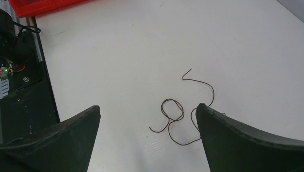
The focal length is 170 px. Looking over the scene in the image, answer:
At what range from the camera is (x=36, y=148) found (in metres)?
0.064

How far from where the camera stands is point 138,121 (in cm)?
37.7

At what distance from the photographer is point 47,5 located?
0.507 metres

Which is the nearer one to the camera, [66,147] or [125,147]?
[66,147]

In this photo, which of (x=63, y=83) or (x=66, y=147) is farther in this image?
(x=63, y=83)

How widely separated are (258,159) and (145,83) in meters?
0.359

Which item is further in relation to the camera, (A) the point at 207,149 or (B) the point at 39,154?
(A) the point at 207,149

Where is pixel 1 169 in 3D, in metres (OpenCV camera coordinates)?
(-0.048, 0.027, 0.050)

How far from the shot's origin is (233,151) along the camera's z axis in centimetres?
8.5

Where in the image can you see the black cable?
(174, 117)

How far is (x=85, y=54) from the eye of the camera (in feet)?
1.513

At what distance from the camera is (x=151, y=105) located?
15.42 inches

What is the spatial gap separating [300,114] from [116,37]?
49.5 centimetres

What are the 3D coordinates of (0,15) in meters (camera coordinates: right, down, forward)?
(-0.349, -0.161, 0.364)

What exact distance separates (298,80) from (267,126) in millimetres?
146

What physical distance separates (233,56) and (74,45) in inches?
17.58

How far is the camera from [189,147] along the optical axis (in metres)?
0.351

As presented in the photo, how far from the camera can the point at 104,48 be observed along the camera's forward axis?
466 mm
